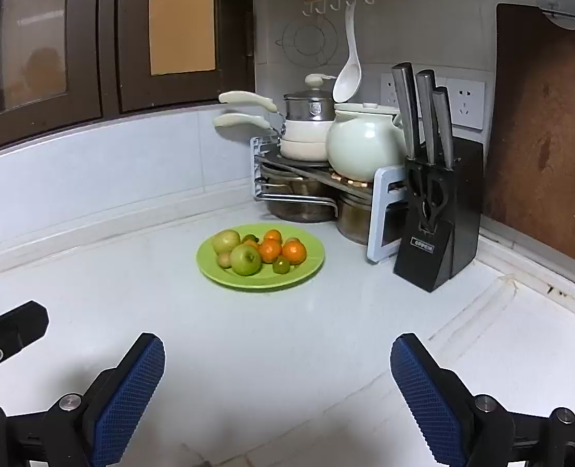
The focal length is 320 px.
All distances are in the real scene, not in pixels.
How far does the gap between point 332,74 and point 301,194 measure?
29.5cm

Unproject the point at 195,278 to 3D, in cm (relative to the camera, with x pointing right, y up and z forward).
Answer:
(-15.1, -7.3, 50.9)

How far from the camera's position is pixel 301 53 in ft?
2.264

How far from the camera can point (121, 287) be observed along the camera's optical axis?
1.572 ft

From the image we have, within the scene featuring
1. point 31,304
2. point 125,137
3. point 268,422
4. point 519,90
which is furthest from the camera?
point 125,137

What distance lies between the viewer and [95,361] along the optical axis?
33.0cm

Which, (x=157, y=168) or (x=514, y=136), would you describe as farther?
(x=157, y=168)

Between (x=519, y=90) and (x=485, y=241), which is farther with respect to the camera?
(x=485, y=241)

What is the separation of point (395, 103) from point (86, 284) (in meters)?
0.718

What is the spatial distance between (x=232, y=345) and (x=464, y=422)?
34.4 cm

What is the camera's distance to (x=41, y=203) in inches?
21.28

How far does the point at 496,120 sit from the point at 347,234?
1.199ft

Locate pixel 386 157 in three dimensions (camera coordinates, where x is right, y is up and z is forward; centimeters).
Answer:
(16.0, 12.4, 49.0)

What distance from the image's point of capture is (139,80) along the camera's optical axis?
2.070ft

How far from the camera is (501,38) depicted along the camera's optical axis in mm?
371

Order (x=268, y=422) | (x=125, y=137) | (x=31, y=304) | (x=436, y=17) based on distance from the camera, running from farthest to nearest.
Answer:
(x=125, y=137), (x=436, y=17), (x=268, y=422), (x=31, y=304)

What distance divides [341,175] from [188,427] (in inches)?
18.05

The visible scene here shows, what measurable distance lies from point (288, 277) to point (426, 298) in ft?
0.716

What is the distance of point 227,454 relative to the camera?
241mm

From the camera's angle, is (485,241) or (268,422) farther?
(485,241)

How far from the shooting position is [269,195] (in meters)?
0.659

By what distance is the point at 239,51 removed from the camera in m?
0.739

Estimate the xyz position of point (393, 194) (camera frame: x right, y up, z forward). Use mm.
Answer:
(172, 64, 496)
